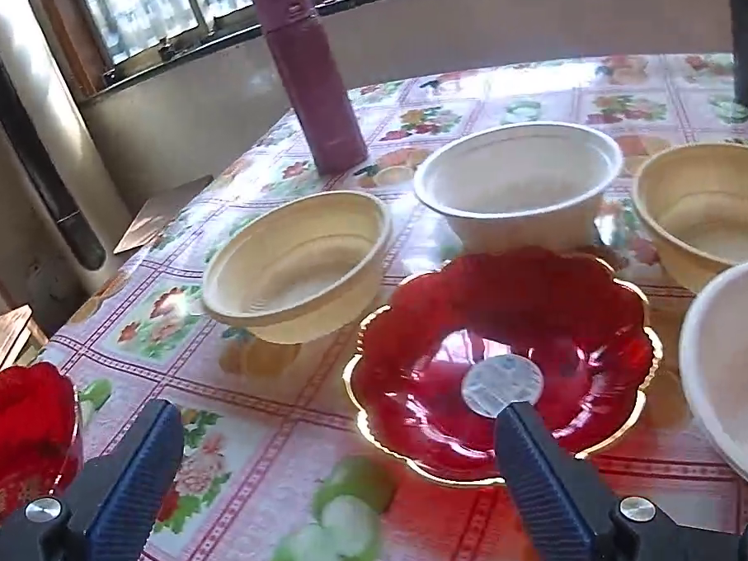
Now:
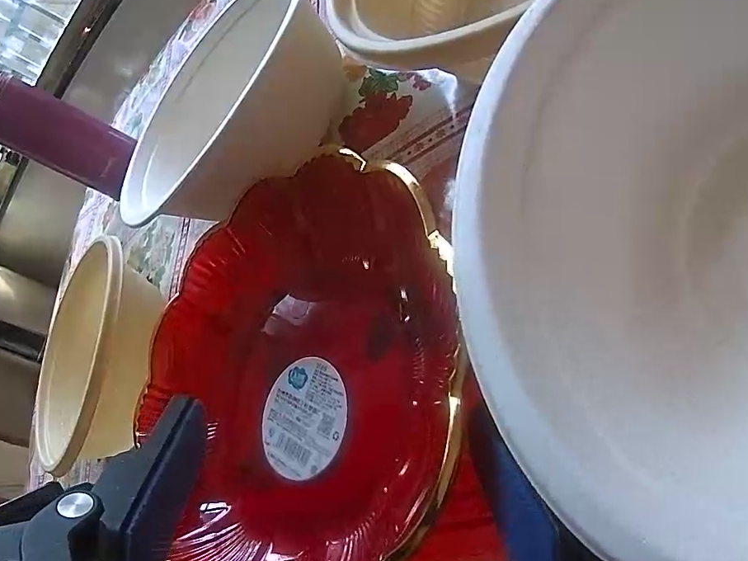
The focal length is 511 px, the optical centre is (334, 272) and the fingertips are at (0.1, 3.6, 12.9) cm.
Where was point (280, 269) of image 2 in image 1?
[516, 297]
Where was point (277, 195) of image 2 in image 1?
[539, 258]
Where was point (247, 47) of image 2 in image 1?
[543, 157]
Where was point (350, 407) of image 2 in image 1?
[541, 392]
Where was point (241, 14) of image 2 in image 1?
[543, 135]
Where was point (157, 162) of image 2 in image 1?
[441, 180]
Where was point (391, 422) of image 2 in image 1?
[568, 408]
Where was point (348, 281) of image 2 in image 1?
[560, 326]
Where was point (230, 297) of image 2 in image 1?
[470, 293]
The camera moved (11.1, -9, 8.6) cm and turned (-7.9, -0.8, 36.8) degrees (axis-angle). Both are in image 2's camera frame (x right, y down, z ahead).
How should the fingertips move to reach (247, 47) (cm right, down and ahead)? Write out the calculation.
Match in image 1: (543, 157)
Lens distortion: too large to triangulate
Depth ≈ 27.1 cm
Right of the camera ≈ -5.0 cm
Down from the camera ≈ -12.9 cm
Offset = (right, down, depth) - fingertips = (-5.0, -12.9, 27.1) - (0.1, 3.6, 12.9) = (-5.1, -16.5, 14.2) cm
Between the fingers? no
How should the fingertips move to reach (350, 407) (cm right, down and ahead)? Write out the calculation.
Match in image 1: (541, 392)
Lens distortion: noticeable, but triangulation still works here
With the camera's turn undone = (541, 392) rotated by (7.9, 0.8, -36.8) degrees = (557, 176)
Disparity in y = 176 - 407 = -231 px
Pixels from centre = 176 - 272 = -96 px
Depth = (focal length * move down - pixels from centre * move ahead) / disparity = (511 * (-9) - (-96) * 8.6) / (-231) = (-4599 - (-825.6)) / (-231) = -3773.4 / (-231) = 16.3 cm
Right of the camera = (x - centre x) * depth / focal length = (350 - 334) * 16.3 / 511 = 0.5 cm
Down from the camera = (y - centre y) * depth / focal length = (407 - 272) * 16.3 / 511 = 4.3 cm
Offset = (right, down, depth) - fingertips = (0.5, 4.3, 16.3) - (0.1, 3.6, 12.9) = (0.4, 0.7, 3.4) cm
Between the fingers? no
